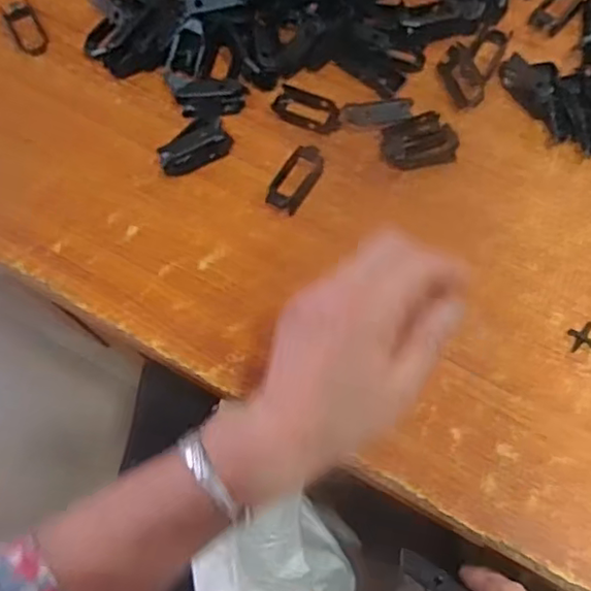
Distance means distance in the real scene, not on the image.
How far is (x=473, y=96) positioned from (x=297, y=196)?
150 mm

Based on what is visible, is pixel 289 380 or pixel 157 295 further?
pixel 157 295

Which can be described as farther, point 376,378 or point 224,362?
point 224,362

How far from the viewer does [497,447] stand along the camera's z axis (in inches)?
14.50

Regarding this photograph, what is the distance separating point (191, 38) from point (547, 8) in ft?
0.87

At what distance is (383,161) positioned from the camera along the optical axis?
465 mm

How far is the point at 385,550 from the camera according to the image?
85.2 cm

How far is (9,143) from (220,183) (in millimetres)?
149

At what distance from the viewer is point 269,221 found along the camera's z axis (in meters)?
0.46

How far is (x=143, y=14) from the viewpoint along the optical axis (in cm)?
51.8

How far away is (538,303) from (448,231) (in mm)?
79

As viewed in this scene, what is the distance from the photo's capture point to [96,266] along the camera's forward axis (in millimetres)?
456

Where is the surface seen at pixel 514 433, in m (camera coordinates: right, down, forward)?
(0.135, 0.085, 0.371)

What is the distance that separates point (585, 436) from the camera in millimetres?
363

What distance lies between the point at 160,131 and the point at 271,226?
0.367 feet

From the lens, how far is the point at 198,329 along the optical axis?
426 mm

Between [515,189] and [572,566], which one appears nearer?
[572,566]

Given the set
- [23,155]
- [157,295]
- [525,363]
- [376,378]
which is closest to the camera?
[376,378]

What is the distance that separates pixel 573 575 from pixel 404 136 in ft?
1.00

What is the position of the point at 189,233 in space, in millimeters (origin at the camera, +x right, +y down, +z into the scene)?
(-69, -39, 459)

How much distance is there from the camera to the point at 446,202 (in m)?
0.45

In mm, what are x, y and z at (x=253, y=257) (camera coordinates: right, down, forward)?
(-26, -23, 445)

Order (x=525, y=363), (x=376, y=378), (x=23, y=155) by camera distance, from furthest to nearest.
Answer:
(x=23, y=155)
(x=525, y=363)
(x=376, y=378)
